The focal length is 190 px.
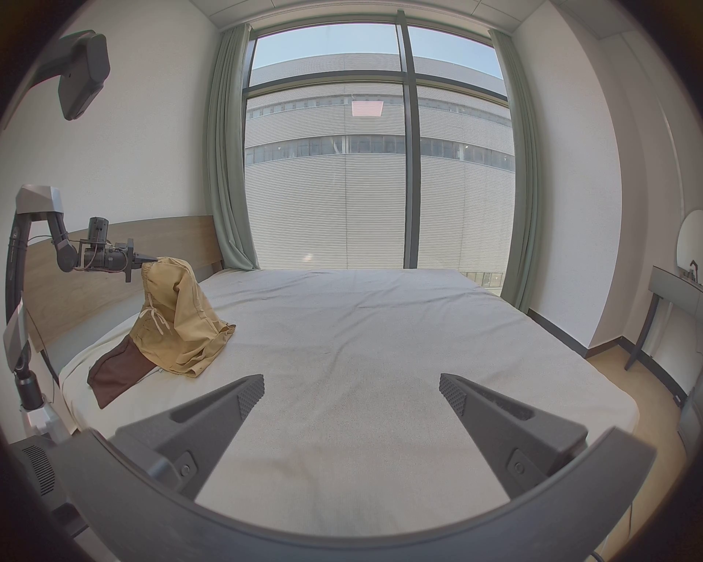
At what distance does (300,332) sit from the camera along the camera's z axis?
2.061 ft

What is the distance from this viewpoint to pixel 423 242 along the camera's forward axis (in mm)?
1426

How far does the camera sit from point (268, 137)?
1284mm

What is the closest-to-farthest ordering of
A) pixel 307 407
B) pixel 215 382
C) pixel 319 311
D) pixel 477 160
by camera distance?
pixel 307 407, pixel 215 382, pixel 319 311, pixel 477 160

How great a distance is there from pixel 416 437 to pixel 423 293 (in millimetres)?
752

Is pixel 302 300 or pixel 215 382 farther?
pixel 302 300

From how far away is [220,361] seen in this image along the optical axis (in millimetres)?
464

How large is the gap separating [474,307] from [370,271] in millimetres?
763

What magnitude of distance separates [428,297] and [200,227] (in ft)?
5.386

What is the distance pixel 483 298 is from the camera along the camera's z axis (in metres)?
0.858

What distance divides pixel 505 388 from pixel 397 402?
272 mm

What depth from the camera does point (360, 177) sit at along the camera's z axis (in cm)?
139.7

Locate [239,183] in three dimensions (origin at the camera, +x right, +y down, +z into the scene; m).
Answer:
(-0.858, -0.751, 1.244)

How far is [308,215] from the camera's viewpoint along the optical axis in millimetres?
1481

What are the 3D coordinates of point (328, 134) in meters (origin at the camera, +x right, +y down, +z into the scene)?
(-0.180, -1.178, 1.291)

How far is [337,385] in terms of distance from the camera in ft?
1.347

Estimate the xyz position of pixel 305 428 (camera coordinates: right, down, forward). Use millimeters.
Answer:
(-87, 282, 303)

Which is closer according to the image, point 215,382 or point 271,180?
point 215,382

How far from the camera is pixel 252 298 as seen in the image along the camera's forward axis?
901mm

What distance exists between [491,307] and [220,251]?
1.956 meters

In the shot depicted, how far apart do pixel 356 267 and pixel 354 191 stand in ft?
2.041

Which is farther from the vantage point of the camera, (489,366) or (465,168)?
(465,168)

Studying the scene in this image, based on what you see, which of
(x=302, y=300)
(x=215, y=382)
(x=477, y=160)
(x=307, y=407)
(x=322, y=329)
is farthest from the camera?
(x=477, y=160)
